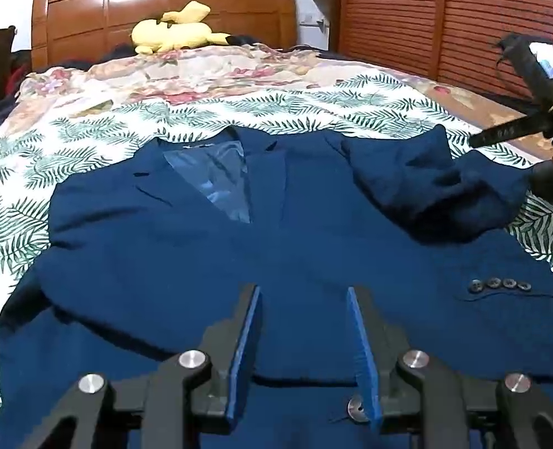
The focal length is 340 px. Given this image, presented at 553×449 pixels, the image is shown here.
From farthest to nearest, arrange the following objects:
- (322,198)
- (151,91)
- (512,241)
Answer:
(151,91) → (322,198) → (512,241)

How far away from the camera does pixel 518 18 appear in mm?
642

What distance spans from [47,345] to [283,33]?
6.338 ft

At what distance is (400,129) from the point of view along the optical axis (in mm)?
590

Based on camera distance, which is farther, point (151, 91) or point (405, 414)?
point (151, 91)

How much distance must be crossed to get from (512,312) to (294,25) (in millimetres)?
1959

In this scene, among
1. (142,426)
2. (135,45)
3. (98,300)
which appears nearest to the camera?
(142,426)

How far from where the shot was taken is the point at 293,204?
0.374 m

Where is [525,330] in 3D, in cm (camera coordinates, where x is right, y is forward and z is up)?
(17.8, 19.0, -8.1)

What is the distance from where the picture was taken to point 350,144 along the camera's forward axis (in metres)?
0.452

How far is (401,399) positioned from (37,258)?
29.3 cm

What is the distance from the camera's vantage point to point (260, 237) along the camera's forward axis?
1.058ft

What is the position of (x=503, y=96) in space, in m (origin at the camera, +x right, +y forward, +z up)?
(0.593, 0.707, 0.334)

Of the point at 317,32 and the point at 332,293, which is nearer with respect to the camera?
the point at 332,293

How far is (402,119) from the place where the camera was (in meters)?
0.631

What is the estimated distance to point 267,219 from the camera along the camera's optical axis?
0.349 m

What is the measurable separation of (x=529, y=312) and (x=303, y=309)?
0.176 metres

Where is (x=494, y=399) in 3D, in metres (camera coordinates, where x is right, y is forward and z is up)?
(0.048, 0.059, -0.041)

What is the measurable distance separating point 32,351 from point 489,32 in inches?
46.78

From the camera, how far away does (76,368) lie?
7.37 inches

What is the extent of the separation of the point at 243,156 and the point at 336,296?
0.948ft

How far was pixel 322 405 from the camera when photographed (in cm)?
17.4

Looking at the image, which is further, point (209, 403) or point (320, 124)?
point (320, 124)
